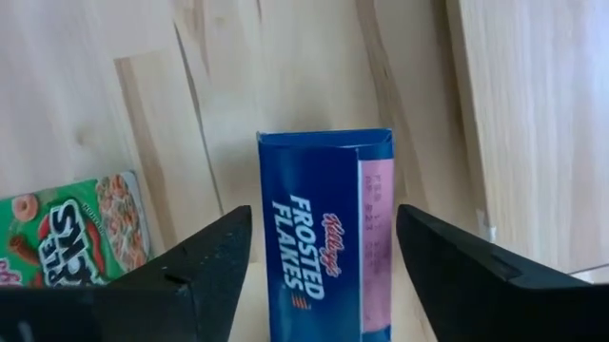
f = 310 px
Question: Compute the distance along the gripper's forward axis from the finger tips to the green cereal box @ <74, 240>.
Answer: 2.5 centimetres along the approach axis.

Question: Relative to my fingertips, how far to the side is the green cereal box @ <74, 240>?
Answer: It's 11.6 centimetres to the left.

